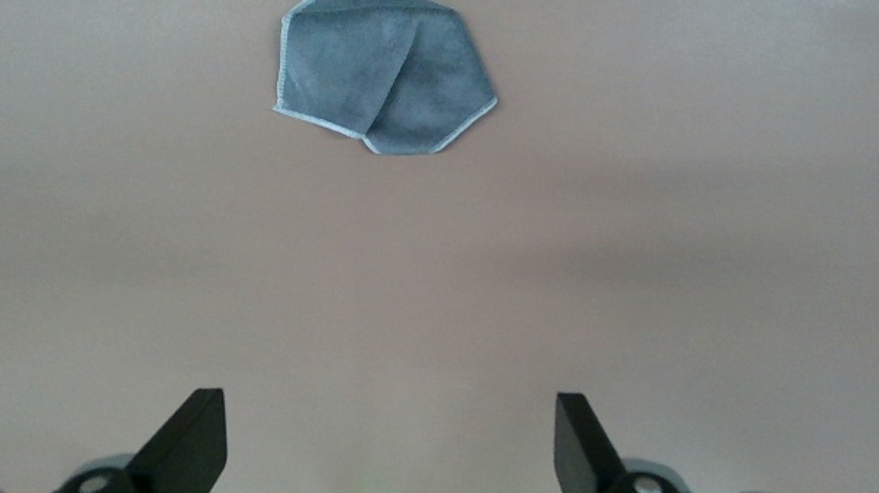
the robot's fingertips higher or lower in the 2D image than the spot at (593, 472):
Higher
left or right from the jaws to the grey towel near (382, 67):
Left
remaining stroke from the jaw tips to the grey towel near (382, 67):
39.4 centimetres
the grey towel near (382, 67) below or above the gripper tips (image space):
Above
